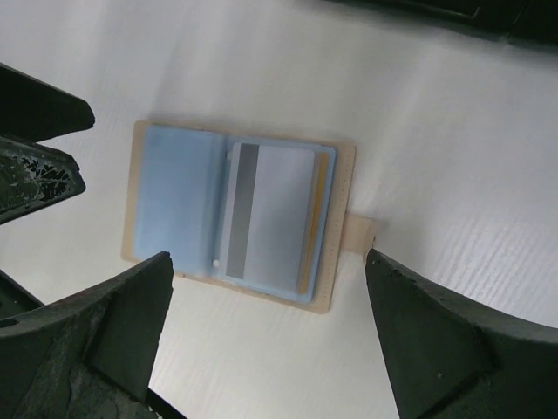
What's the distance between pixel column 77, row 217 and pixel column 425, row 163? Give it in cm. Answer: 26.1 cm.
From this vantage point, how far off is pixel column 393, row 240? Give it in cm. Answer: 19.5 cm.
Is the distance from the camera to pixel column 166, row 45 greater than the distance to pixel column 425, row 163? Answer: Yes.
